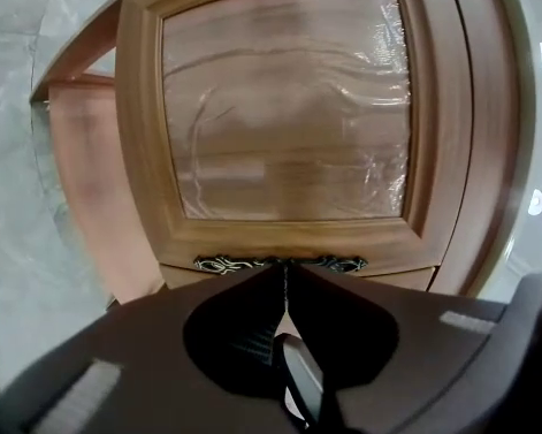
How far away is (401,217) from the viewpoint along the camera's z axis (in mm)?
165

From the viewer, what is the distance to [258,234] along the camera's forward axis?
7.09 inches

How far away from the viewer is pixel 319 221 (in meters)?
0.166

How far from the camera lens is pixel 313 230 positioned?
16.8cm

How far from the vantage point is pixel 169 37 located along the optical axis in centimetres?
10.0

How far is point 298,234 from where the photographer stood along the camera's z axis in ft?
0.566

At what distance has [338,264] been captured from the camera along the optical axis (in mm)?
177

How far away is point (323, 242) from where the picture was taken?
0.171 metres

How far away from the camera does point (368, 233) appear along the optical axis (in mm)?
166
